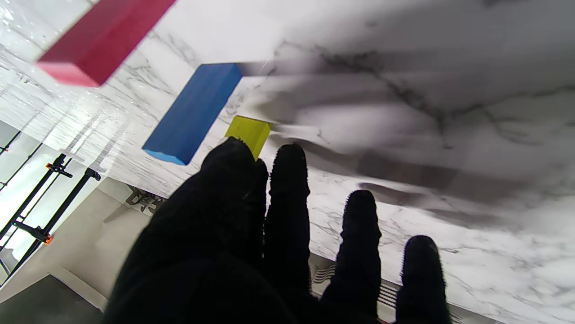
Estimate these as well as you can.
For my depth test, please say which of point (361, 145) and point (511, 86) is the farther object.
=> Point (361, 145).
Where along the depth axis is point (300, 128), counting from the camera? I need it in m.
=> ~0.117 m.
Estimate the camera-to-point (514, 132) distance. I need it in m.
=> ~0.073 m.
